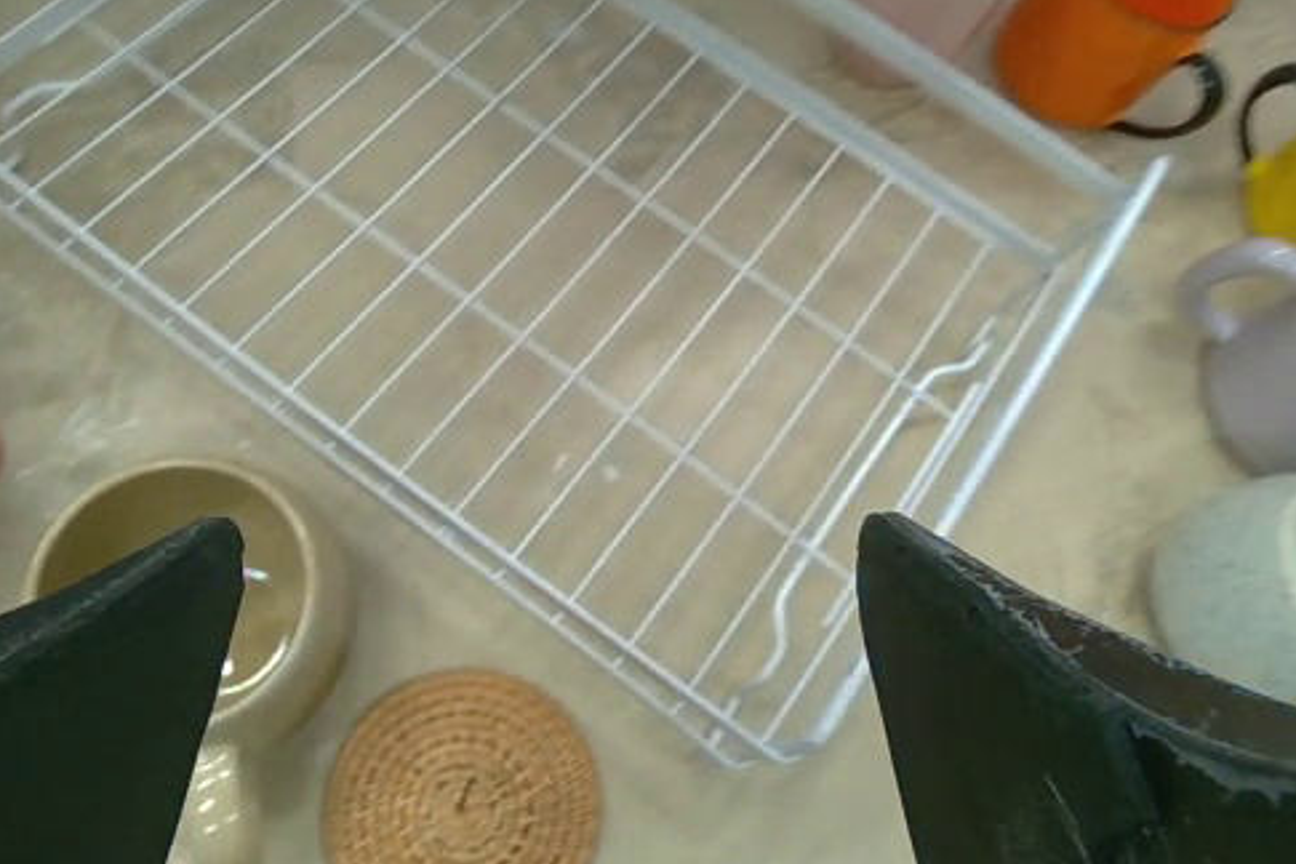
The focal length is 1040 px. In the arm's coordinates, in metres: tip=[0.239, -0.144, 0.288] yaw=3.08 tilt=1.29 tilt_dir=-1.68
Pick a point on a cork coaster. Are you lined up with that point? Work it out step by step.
Cork coaster: pixel (465, 801)
Spot straight below the gripper: (475, 746)
Offset right in the picture ≈ -0.003 m
Offset up in the picture ≈ -0.019 m
Picture right, in the arm's axes = (cos(yaw), sin(yaw)) = (cos(3.08), sin(3.08)) = (-0.998, 0.062)
Picture up, in the arm's axes = (-sin(yaw), cos(yaw)) = (-0.062, -0.998)
Move = offset right × picture right + offset up × picture up = -0.003 × (-0.998, 0.062) + (-0.019) × (-0.062, -0.998) = (0.004, 0.019) m
Goal = tip + move = (0.239, -0.144) + (0.004, 0.019) = (0.243, -0.125) m
Length of the move = √(0.004² + 0.019²) = 0.019 m
Lined up (within 0.02 m)? 0.019 < 0.02, so yes
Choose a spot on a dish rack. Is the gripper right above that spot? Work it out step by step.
Dish rack: pixel (596, 286)
Spot straight below the gripper: (475, 746)
Offset right in the picture ≈ 0.045 m
Offset up in the picture ≈ 0.198 m
Picture right, in the arm's axes = (cos(yaw), sin(yaw)) = (cos(3.08), sin(3.08)) = (-0.998, 0.062)
Picture up, in the arm's axes = (-sin(yaw), cos(yaw)) = (-0.062, -0.998)
Move = offset right × picture right + offset up × picture up = 0.045 × (-0.998, 0.062) + 0.198 × (-0.062, -0.998) = (-0.057, -0.195) m
Goal = tip + move = (0.239, -0.144) + (-0.057, -0.195) = (0.182, -0.339) m
Length of the move = √((-0.057)² + (-0.195)²) = 0.203 m
Lined up (within 0.02 m)? 0.203 ≥ 0.02, so no
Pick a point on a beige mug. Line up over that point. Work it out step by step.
Beige mug: pixel (300, 609)
Spot straight below the gripper: (475, 746)
Offset right in the picture ≈ -0.058 m
Offset up in the picture ≈ 0.029 m
Picture right, in the arm's axes = (cos(yaw), sin(yaw)) = (cos(3.08), sin(3.08)) = (-0.998, 0.062)
Picture up, in the arm's axes = (-sin(yaw), cos(yaw)) = (-0.062, -0.998)
Move = offset right × picture right + offset up × picture up = -0.058 × (-0.998, 0.062) + 0.029 × (-0.062, -0.998) = (0.056, -0.033) m
Goal = tip + move = (0.239, -0.144) + (0.056, -0.033) = (0.295, -0.177) m
Length of the move = √(0.056² + (-0.033)²) = 0.065 m
Already lined up (within 0.02 m)? 0.065 ≥ 0.02, so no
